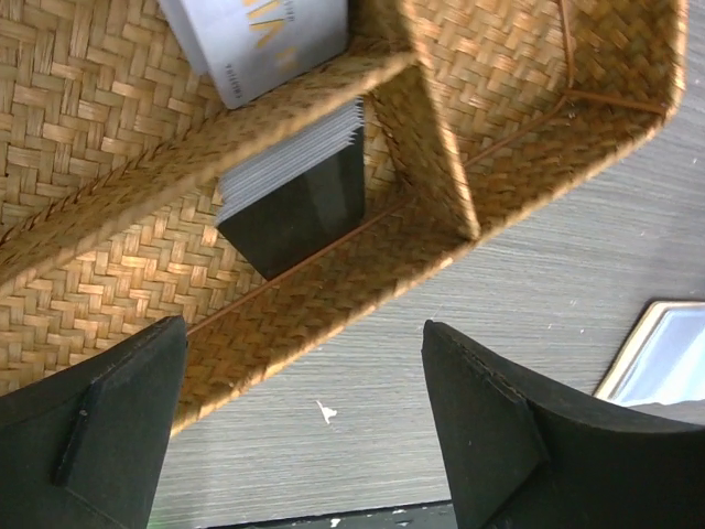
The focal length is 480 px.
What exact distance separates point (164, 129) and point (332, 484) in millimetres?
265

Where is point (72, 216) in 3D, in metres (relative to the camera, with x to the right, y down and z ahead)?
(-0.105, -0.018, 0.170)

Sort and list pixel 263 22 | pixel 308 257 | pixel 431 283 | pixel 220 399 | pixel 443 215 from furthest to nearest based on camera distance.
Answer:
pixel 431 283
pixel 308 257
pixel 443 215
pixel 220 399
pixel 263 22

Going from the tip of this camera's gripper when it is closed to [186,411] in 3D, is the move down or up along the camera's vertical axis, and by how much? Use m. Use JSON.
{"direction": "down", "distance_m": 0.042}

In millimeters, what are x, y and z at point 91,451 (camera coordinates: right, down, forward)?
(-47, 34, 81)

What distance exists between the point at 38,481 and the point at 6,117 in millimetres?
158

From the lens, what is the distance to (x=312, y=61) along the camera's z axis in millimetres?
188

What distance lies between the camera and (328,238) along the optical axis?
0.779 feet

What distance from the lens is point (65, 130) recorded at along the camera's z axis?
0.176m

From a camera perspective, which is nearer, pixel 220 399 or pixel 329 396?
pixel 220 399

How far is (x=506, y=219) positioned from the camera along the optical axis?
20.2 centimetres

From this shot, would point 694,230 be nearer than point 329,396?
No

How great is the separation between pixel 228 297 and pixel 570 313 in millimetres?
240

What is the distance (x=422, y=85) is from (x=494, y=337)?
0.680 feet

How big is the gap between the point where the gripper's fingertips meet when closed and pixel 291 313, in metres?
0.065

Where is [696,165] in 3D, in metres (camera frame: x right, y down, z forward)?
(0.219, -0.063, 0.322)

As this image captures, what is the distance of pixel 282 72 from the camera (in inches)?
7.24

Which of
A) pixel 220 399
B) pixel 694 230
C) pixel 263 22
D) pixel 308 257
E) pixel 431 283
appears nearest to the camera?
pixel 263 22

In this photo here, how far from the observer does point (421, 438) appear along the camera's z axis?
34.8cm

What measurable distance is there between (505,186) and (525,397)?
0.153 m

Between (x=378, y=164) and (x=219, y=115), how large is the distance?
0.080 m

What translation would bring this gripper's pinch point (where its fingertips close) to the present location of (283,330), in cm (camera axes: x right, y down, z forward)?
(-1.4, 1.0, 5.7)

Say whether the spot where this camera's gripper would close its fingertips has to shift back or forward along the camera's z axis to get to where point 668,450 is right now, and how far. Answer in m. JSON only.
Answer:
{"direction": "back", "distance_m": 0.098}

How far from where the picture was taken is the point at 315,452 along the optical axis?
314 millimetres

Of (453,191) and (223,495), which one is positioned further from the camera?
(223,495)

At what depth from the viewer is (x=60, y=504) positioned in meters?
0.071

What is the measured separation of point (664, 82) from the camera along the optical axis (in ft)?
0.671
